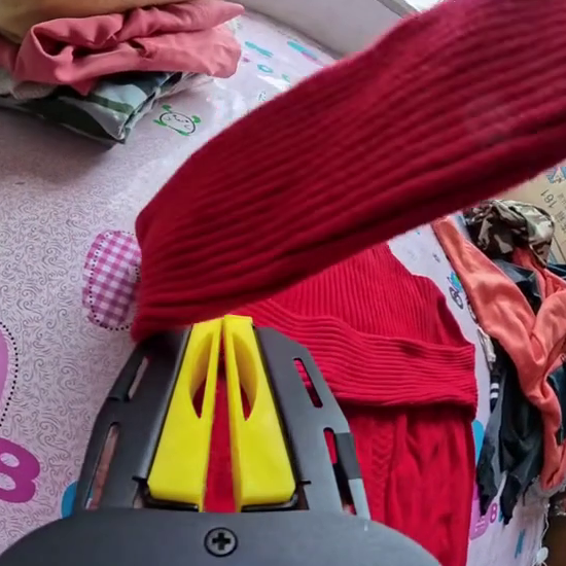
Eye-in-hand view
dist the spot at pixel (12,400) to the spot at pixel (447,501) (millimeters)? Leave out the unit.
483
100mm — is the spot at pixel (447,501) closer than that to the camera? (yes/no)
no
What's the length of the vector from the spot at pixel (463,374) to the spot at pixel (60,295) (millimeters)? Leave out the unit.
515
Depth reading at the spot at pixel (388,420) (millimeters)? Leave out the unit.
272
From where this photo was taken, how far away is the spot at pixel (12,400) (millimeters)? Leave out the unit.
118
